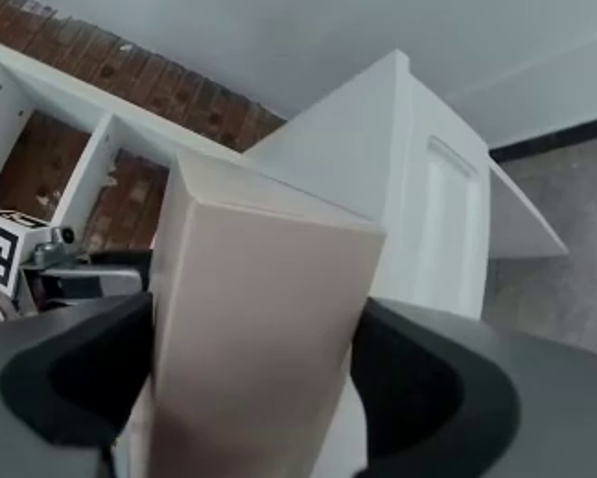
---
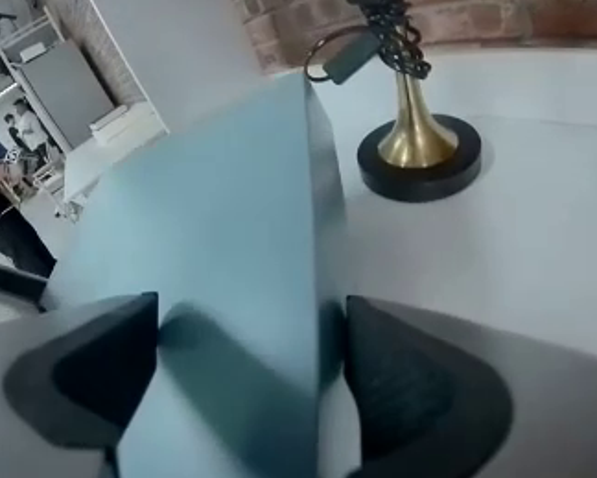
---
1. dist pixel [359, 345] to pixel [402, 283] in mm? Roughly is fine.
around 143 millimeters
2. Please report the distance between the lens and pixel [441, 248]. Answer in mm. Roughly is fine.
around 225 millimeters
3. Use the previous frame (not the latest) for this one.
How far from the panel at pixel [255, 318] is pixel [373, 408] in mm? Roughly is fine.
around 47 millimeters
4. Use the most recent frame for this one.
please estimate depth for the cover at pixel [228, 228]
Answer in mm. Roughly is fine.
around 108 millimeters
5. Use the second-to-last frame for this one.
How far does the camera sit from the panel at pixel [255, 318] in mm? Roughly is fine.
around 75 millimeters
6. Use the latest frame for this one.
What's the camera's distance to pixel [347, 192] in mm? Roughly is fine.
around 304 millimeters
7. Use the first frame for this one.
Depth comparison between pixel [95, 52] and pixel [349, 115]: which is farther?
pixel [95, 52]
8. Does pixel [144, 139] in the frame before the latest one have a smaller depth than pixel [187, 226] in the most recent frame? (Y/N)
N
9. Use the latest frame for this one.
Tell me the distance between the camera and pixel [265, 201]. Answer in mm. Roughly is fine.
around 108 millimeters
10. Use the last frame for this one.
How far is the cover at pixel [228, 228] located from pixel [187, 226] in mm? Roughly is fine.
around 22 millimeters
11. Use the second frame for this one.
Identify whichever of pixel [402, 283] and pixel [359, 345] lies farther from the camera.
pixel [402, 283]
